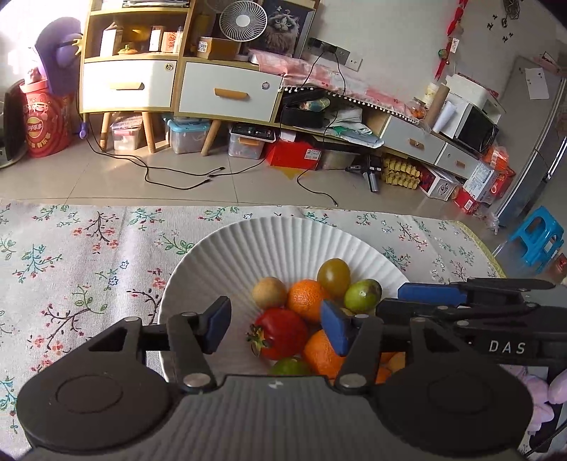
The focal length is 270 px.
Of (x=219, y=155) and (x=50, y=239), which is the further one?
(x=219, y=155)

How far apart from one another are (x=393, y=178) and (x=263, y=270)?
1379mm

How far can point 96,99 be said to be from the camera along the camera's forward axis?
70.1 centimetres

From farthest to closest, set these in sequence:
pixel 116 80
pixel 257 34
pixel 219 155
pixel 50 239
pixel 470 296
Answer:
pixel 219 155, pixel 257 34, pixel 116 80, pixel 50 239, pixel 470 296

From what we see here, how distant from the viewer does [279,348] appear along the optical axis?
0.16 m

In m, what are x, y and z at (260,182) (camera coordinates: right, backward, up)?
(-0.056, -1.007, 0.234)

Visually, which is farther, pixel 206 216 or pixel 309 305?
pixel 206 216

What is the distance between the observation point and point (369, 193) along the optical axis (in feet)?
3.97

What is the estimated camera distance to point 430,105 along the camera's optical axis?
115.9cm

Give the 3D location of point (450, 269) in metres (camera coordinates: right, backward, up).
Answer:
(0.263, -0.332, -0.040)

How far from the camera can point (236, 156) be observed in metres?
1.10

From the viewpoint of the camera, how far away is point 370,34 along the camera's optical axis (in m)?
0.97

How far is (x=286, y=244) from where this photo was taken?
0.755 ft

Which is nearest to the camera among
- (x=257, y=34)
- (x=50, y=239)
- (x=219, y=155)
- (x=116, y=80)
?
(x=50, y=239)

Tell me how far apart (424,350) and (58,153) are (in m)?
1.31

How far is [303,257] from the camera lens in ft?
0.76

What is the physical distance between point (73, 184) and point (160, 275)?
0.84m

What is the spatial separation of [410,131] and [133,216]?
4.323 feet

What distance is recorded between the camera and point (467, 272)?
0.34m

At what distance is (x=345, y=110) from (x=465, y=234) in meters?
0.85

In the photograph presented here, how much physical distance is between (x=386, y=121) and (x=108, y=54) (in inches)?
47.58

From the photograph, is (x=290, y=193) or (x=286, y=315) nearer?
(x=286, y=315)

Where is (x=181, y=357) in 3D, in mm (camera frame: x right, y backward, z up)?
(-28, -70, -34)
